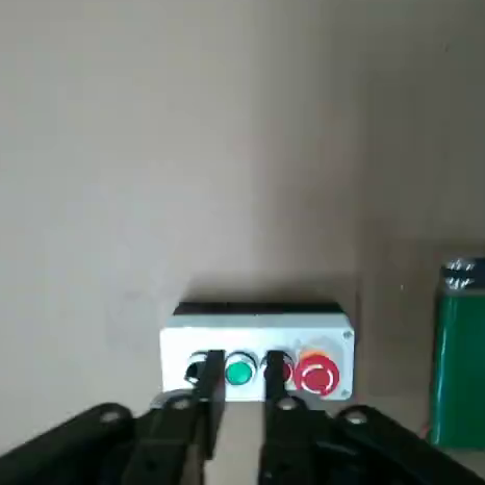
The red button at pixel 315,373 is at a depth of 13 inches.
